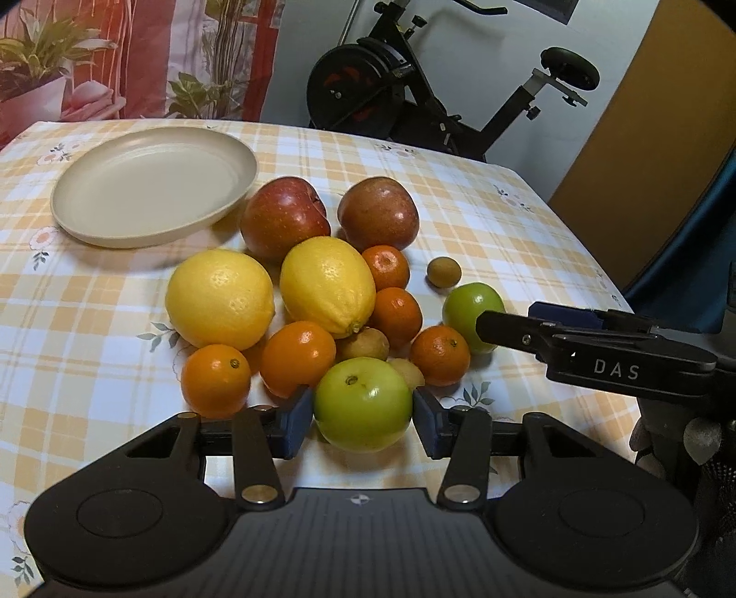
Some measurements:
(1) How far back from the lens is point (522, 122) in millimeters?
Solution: 1134 mm
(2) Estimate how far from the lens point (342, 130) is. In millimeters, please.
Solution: 1328 mm
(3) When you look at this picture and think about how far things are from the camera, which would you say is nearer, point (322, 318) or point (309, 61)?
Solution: point (322, 318)
